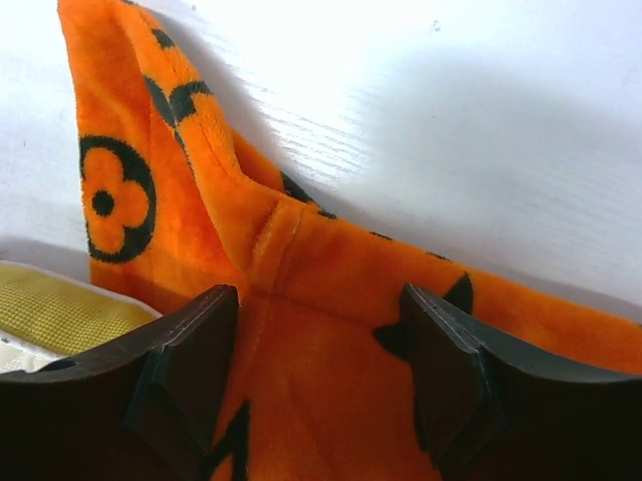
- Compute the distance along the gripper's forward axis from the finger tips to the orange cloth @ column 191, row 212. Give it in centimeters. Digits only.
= 3.2
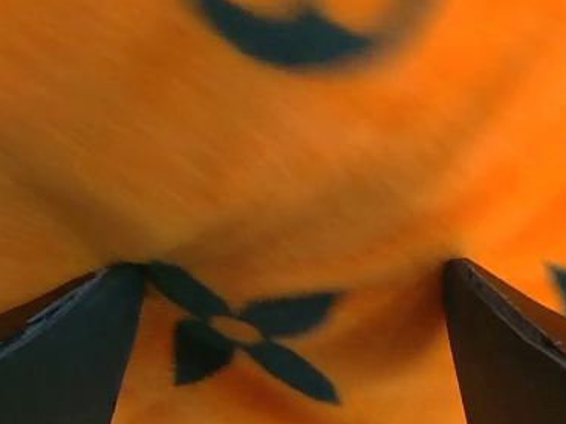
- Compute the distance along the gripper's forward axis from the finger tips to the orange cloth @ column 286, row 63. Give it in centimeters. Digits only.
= 1.9
